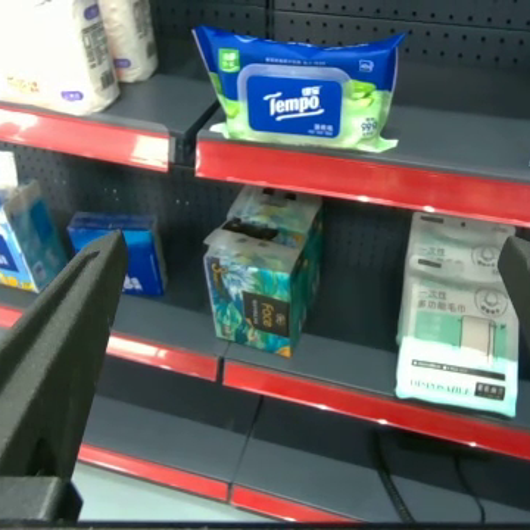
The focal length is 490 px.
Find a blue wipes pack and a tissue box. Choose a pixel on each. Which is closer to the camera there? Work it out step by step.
Blue wipes pack: pixel (302, 93), depth ≈ 47.2 cm
Tissue box: pixel (145, 281), depth ≈ 84.8 cm
Depths: 47.2 < 84.8
Closer to the camera: blue wipes pack
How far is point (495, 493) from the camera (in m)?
0.982
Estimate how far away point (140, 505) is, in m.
1.020
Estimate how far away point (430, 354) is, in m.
0.733
